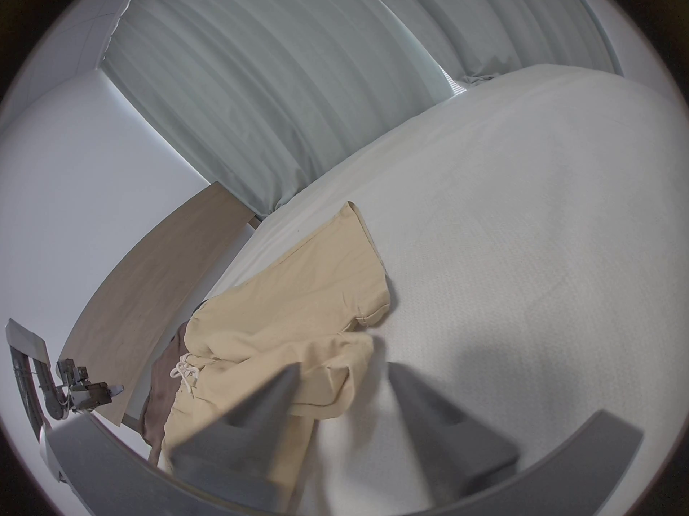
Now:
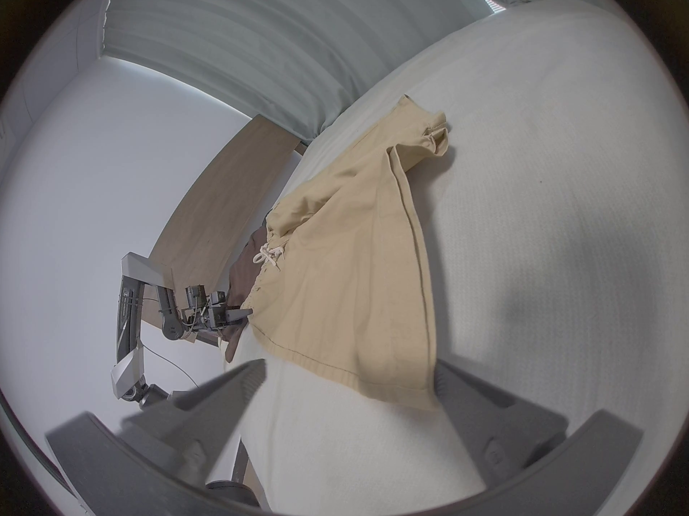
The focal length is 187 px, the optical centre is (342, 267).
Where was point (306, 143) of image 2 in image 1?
[260, 218]
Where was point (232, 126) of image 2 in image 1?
[189, 189]
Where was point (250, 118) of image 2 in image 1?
[208, 183]
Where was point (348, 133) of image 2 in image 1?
[291, 227]
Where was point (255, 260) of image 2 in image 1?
[172, 374]
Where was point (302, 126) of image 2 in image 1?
[258, 200]
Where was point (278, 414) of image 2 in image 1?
out of view
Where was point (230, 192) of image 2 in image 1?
[171, 263]
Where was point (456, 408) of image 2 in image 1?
on the gripper
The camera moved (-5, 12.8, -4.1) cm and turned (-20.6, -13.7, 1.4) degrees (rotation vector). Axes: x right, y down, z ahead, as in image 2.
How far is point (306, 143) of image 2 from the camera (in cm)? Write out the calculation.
In image 1: (260, 218)
Lens distortion: too large to triangulate
Depth ~ 125.9 cm
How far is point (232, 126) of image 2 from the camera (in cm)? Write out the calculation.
In image 1: (189, 189)
Lens distortion: too large to triangulate
Depth ~ 101.5 cm
